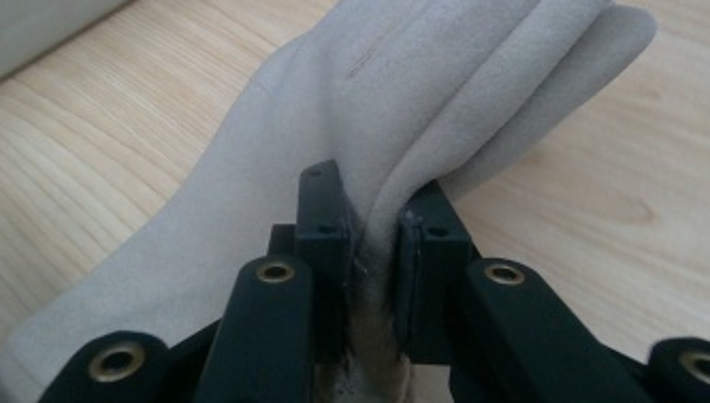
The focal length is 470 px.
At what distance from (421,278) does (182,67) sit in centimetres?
19.3

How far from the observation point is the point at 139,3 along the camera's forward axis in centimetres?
25.3

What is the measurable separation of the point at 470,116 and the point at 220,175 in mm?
61

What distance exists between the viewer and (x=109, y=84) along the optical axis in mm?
216

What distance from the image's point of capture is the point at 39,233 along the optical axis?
0.171 metres

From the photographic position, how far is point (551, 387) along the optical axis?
52 mm

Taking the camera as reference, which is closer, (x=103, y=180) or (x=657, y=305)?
(x=657, y=305)

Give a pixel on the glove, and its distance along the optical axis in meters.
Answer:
(442, 54), 0.083 meters

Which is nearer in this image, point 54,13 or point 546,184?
point 546,184

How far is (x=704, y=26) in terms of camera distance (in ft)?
0.767

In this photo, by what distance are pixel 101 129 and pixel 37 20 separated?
2.87 inches

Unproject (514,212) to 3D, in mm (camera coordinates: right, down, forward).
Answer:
(59, 4, 177)

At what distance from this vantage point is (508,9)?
0.271 feet

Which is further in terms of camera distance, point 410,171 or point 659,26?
point 659,26

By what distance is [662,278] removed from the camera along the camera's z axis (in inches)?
6.41

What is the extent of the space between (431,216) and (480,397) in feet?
0.095

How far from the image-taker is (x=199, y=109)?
0.677 feet

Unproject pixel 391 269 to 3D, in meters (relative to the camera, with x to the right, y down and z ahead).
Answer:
(0.007, 0.013, 0.089)
